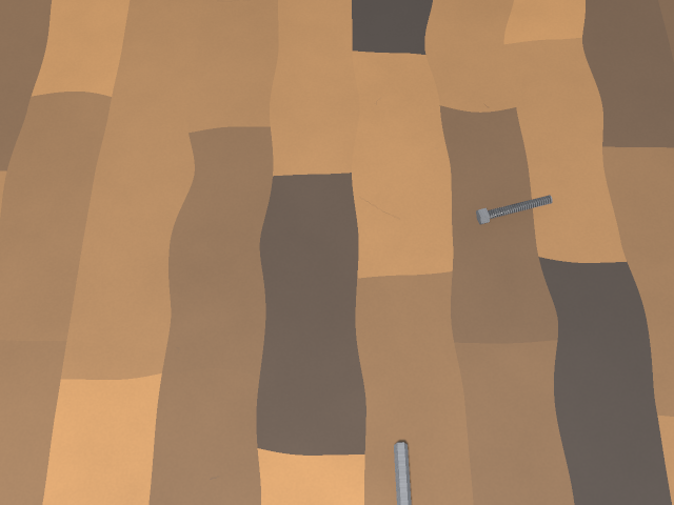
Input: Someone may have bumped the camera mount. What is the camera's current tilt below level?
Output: 56 deg
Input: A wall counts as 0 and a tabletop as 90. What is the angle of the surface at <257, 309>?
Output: 90 deg
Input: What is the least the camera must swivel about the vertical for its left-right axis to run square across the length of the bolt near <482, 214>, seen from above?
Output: 75 deg
